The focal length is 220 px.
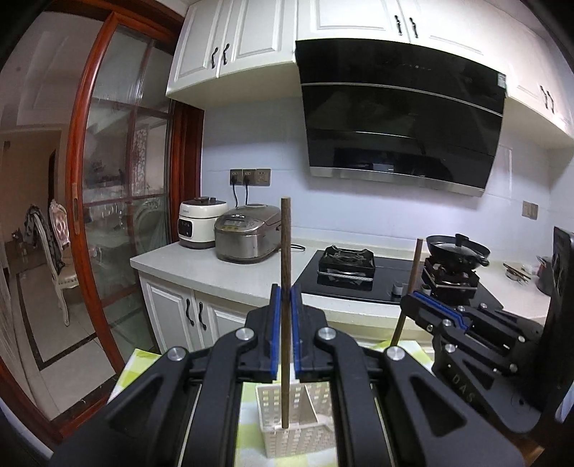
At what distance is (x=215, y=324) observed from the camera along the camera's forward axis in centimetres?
78.0

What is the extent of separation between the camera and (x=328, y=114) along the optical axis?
2.622 feet

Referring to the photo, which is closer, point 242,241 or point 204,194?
point 242,241

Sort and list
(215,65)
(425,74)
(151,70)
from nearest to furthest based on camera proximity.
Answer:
1. (425,74)
2. (215,65)
3. (151,70)

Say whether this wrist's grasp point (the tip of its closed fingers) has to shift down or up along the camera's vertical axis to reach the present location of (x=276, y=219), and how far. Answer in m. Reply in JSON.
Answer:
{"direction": "up", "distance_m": 0.111}

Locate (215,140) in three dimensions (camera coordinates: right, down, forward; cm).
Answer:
(-44.6, -60.0, 124.8)

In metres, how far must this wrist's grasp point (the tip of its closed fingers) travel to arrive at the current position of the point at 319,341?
0.058

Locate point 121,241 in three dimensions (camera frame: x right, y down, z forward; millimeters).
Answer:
(-882, 26, 945)

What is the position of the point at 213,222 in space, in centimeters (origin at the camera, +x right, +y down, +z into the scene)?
(-35.6, -7.1, 104.1)

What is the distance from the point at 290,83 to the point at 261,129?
1.114 ft

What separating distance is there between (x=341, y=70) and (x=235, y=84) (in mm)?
526

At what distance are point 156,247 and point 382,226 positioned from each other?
1.327 m

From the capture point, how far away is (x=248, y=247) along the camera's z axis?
87.0cm

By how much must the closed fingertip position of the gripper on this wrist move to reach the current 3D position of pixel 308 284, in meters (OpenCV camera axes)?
(0.074, 0.124, 0.599)

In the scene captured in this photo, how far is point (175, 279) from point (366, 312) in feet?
2.237

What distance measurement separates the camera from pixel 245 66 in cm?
72.6

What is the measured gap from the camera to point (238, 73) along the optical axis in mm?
756

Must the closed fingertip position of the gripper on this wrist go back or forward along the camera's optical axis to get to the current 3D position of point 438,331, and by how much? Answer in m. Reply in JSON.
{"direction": "back", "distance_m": 0.020}

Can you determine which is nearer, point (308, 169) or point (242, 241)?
point (242, 241)

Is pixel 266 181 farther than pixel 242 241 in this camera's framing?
Yes

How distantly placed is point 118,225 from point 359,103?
4.160 feet

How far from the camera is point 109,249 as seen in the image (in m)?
0.872

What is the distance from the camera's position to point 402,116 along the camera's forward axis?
0.701 m

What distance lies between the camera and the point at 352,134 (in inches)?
32.61

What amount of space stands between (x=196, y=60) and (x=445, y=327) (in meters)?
1.286

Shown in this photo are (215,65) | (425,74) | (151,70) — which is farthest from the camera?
(151,70)

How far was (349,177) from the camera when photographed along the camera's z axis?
98.1cm
